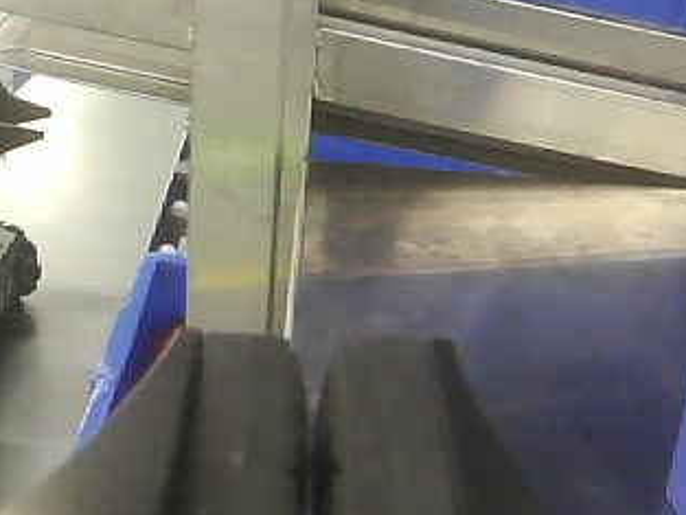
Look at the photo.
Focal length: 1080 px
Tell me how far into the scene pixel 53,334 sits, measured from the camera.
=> Close to 1863 mm.
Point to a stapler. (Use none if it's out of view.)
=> none
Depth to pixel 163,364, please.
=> Looks like 107 mm.
